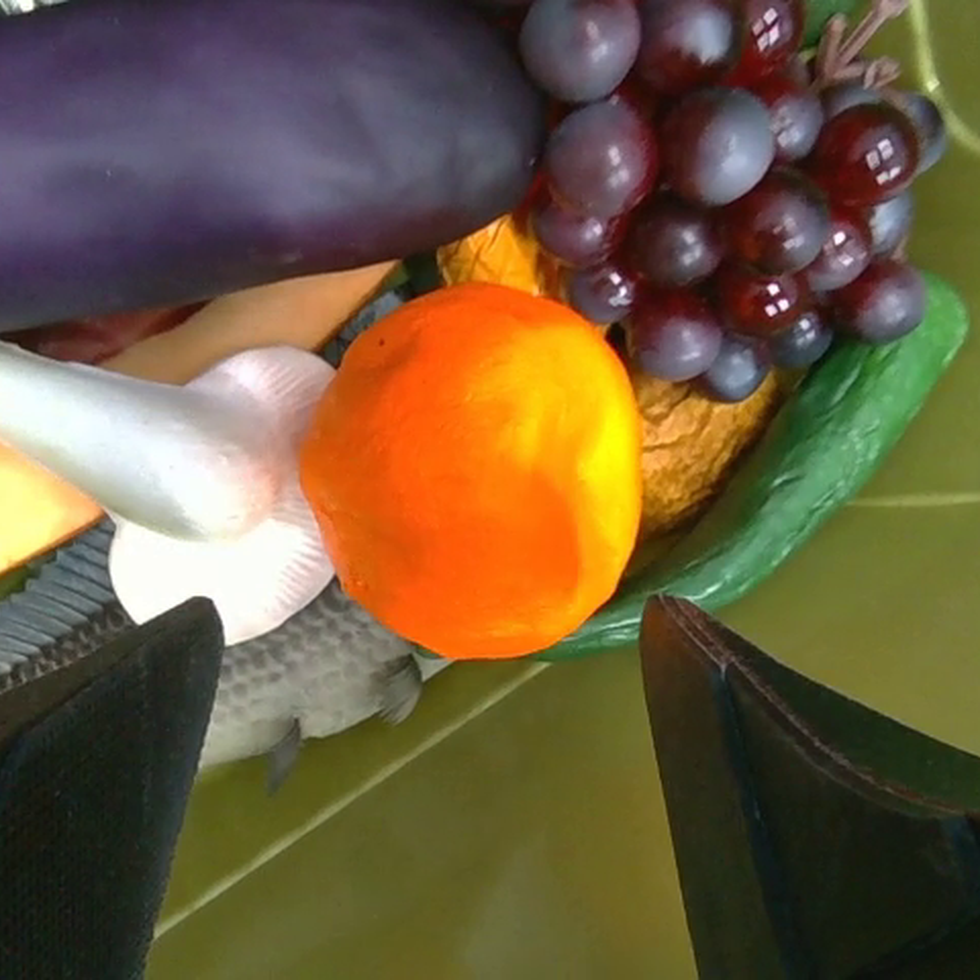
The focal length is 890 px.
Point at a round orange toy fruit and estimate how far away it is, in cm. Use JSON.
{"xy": [472, 448], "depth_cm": 14.4}
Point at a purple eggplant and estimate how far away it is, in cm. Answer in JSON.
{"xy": [86, 158], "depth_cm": 13.1}
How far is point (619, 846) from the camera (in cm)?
18.7
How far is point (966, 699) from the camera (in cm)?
17.9
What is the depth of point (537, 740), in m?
0.217
